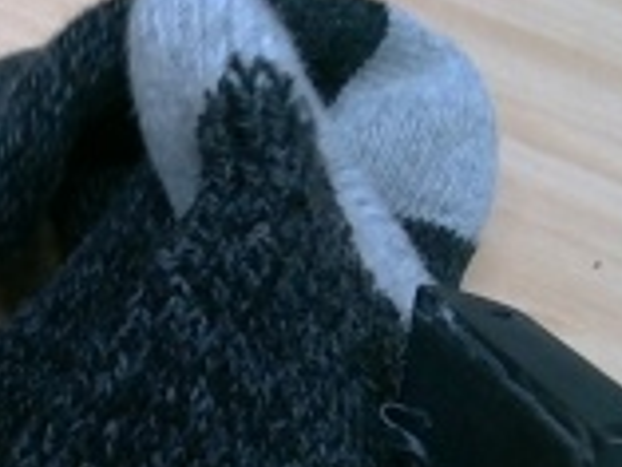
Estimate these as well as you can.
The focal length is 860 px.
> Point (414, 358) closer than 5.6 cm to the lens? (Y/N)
N
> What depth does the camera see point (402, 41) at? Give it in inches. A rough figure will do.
It's 8 in away.
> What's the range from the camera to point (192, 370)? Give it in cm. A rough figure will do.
Close to 10 cm.
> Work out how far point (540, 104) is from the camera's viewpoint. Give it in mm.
Point (540, 104) sits about 269 mm away.
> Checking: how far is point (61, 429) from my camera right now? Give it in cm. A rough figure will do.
It's about 9 cm away.
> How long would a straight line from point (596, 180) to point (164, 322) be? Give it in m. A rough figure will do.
Roughly 0.18 m.
